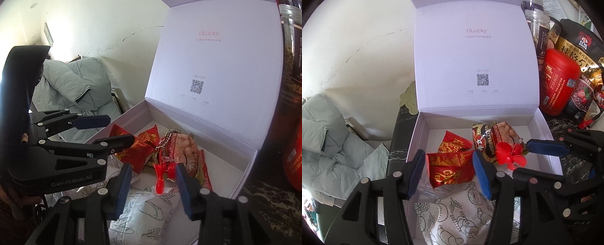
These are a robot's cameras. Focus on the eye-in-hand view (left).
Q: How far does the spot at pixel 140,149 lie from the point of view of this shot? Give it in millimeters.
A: approx. 202mm
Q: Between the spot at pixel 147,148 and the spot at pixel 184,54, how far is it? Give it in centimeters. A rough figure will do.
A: approx. 16cm
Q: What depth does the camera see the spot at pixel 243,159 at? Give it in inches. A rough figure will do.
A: approx. 6in
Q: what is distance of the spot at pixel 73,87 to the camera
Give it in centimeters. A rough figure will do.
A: approx. 59cm
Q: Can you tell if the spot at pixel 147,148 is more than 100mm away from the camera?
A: yep
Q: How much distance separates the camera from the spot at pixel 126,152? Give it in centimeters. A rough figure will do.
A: approx. 20cm
